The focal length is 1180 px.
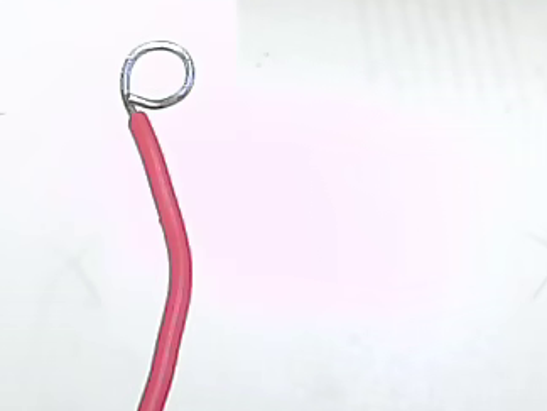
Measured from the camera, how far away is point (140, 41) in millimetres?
281

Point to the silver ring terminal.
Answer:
(157,75)

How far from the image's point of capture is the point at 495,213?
264mm

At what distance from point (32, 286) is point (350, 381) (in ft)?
0.233

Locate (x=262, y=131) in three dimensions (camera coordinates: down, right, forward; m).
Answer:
(-0.017, -0.003, 0.271)

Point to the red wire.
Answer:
(173, 317)

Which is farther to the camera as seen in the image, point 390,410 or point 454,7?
point 454,7

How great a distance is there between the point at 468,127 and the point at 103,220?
0.089 metres

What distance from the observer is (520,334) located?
0.822ft

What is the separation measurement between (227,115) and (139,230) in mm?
36

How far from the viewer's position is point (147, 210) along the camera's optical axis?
0.850 feet

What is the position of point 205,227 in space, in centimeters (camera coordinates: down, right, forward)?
(0.5, -1.5, 25.8)

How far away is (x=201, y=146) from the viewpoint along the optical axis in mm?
268

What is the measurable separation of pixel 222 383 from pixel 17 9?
110 mm

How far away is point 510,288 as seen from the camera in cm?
25.6

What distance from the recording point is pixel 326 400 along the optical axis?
24.1 centimetres

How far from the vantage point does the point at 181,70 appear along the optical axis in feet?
0.911
